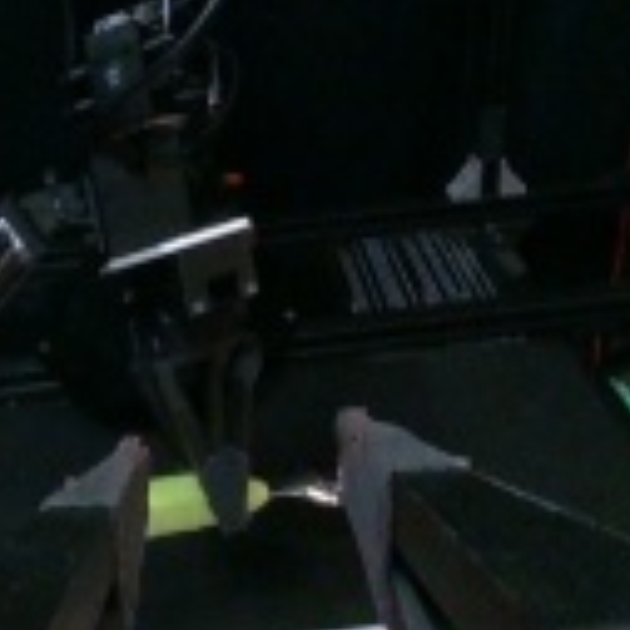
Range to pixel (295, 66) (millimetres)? 748 mm
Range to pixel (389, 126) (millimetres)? 803 mm
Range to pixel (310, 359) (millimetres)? 614 mm
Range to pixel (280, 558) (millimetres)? 456 mm
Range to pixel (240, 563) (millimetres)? 452 mm
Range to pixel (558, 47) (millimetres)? 826 mm
